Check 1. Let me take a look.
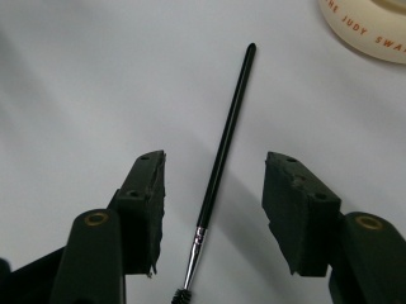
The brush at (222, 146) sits 5.9 inches from the camera.
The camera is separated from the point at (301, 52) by 6.5 inches.
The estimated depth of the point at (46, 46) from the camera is 7.7 inches.
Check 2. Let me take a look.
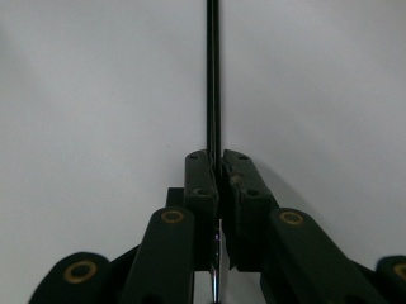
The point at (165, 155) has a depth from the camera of 4.4 inches.
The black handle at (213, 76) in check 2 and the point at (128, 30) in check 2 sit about 1.8 inches from each other.
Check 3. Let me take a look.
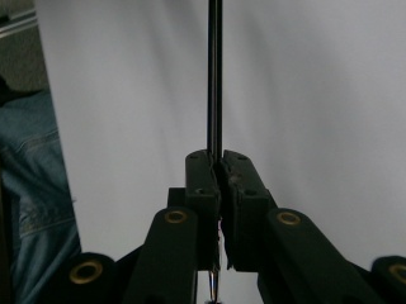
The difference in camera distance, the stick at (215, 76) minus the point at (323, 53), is -3.7 inches.
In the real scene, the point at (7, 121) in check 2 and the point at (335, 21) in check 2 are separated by 5.9 inches, point to point.
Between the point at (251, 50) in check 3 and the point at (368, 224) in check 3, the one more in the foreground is the point at (368, 224) in check 3.
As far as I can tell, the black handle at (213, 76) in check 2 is 4.6 inches from the camera.
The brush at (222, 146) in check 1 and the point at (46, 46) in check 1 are 6.0 inches apart.
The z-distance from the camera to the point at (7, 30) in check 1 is 8.1 inches.
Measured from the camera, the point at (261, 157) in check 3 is 7.1 inches away.
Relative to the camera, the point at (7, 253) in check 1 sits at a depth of 5.8 inches.
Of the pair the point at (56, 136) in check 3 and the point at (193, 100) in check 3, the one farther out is the point at (56, 136) in check 3.
